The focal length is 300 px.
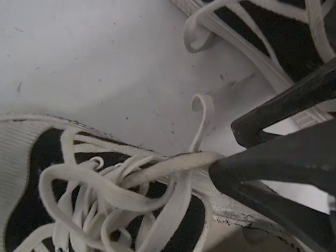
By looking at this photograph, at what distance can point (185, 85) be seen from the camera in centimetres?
22.2

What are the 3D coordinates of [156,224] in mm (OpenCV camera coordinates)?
(-4, 40, 127)

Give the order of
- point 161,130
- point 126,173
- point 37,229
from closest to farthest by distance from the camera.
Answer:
point 126,173 → point 37,229 → point 161,130

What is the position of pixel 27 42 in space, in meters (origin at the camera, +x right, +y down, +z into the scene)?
(-0.093, -0.051, 0.221)

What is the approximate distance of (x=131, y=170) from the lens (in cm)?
13.8

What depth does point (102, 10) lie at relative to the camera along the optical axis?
227mm

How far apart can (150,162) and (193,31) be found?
120 millimetres

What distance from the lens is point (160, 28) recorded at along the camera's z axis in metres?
0.227

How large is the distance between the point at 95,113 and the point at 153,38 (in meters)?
0.065

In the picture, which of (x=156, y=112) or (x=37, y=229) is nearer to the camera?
(x=37, y=229)

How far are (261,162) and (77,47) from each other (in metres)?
0.164

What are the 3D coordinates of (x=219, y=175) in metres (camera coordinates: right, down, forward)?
(0.023, 0.020, 0.127)

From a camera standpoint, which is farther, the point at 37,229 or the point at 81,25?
the point at 81,25

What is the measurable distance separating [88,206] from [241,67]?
0.144 m

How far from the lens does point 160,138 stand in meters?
0.216

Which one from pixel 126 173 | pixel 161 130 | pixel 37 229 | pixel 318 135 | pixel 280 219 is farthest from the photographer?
pixel 161 130

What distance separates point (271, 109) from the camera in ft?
0.429

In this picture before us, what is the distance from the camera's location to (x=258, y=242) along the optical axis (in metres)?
0.188

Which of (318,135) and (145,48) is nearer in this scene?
(318,135)

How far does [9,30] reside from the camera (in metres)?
0.222

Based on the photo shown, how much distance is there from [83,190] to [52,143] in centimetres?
3.6

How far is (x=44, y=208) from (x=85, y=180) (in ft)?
0.144

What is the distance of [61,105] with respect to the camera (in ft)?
0.710
